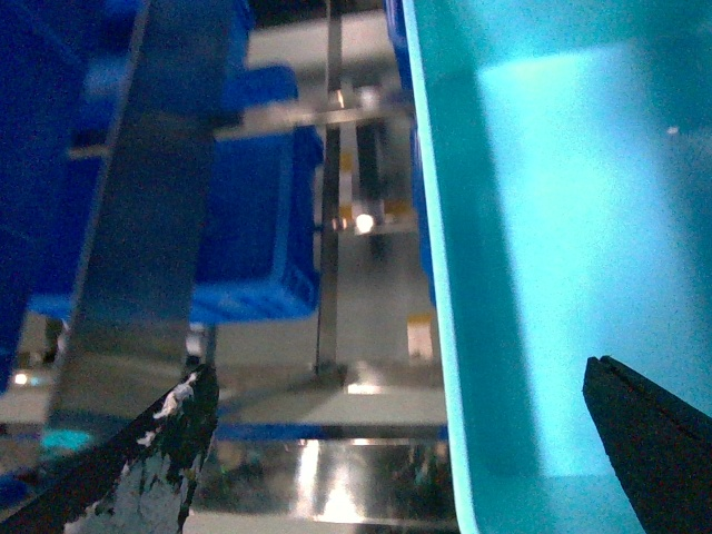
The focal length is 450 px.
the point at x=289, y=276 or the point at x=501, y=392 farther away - the point at x=289, y=276
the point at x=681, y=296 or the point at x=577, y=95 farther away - the point at x=577, y=95
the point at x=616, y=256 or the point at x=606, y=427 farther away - the point at x=616, y=256
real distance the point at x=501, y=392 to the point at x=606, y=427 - 13.0 centimeters
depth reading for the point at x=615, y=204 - 23.5 centimeters
